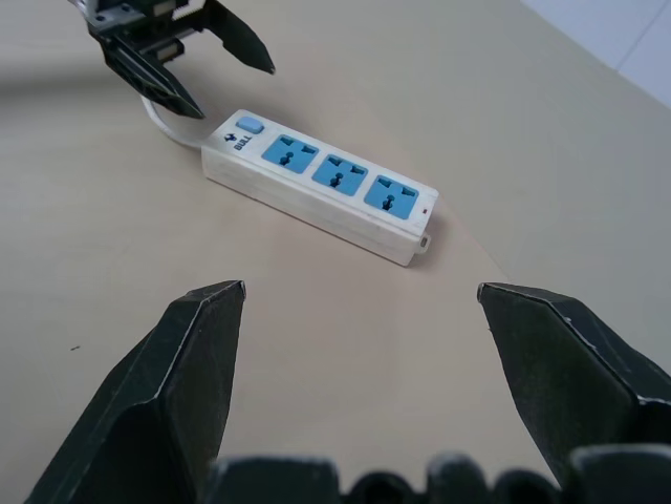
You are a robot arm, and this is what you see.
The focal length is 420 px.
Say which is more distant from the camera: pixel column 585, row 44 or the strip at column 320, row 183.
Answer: Pixel column 585, row 44
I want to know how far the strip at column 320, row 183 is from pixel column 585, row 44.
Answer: 51.0 centimetres
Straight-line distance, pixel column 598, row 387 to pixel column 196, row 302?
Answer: 6.8 centimetres
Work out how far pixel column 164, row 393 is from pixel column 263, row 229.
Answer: 25.8 centimetres
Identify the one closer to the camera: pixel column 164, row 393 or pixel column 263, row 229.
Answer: Pixel column 164, row 393
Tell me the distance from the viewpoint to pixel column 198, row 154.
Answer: 35.0 centimetres
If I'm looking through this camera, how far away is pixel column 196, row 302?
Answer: 7.6 centimetres
